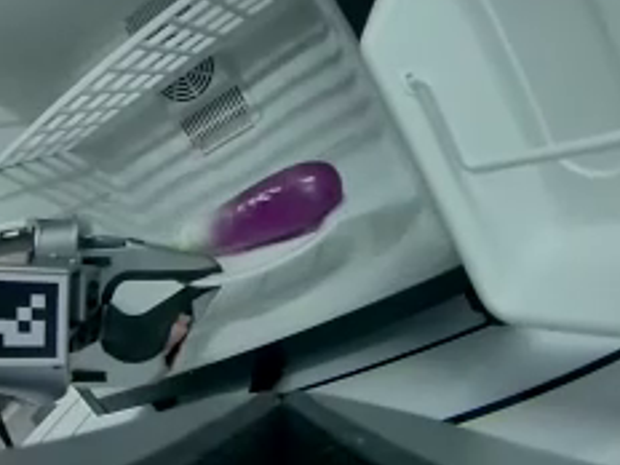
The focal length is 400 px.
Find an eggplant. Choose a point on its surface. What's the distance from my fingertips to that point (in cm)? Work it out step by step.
Where the fingertips would meet: pixel (265, 389), depth ≈ 10.7 cm
Eggplant: pixel (279, 204), depth ≈ 31.1 cm
Forward = object depth − fingertip depth = 31.1 − 10.7 = 20.4 cm
Right of the fingertips ≈ -0.2 cm
Down from the fingertips ≈ -4.9 cm
Total distance = √(forward² + right² + down²) = √(20.4² + (-0.2)² + (-4.9)²) = 21.0 cm
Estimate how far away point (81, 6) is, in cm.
43.9
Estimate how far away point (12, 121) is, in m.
0.423
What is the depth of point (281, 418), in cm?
9.6
